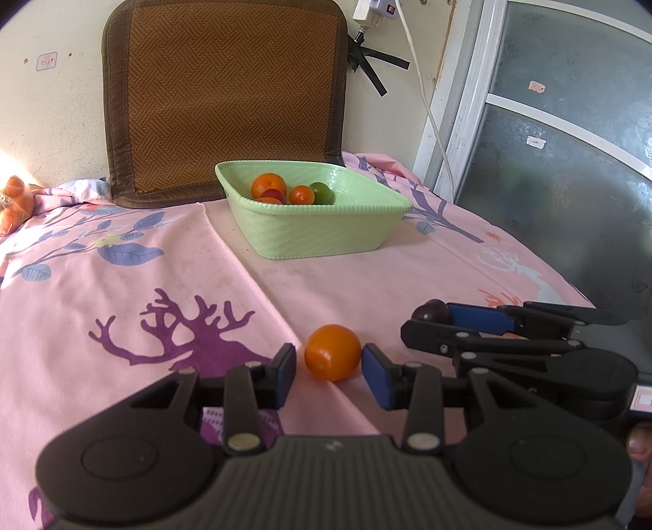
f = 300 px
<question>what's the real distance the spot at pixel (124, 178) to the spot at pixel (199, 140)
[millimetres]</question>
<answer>Looks like 124 millimetres.</answer>
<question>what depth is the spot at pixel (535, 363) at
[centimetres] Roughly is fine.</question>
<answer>11 centimetres, roughly.</answer>
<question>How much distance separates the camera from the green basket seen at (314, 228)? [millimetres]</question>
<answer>Roughly 241 millimetres from the viewpoint.</answer>
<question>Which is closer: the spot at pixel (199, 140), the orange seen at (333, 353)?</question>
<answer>The orange seen at (333, 353) is nearer the lens.</answer>
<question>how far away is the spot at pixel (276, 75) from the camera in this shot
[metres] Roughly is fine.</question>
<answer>The camera is 0.38 metres from the spot at pixel (276, 75).</answer>
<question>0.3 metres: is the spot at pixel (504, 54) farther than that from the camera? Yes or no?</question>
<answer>yes</answer>
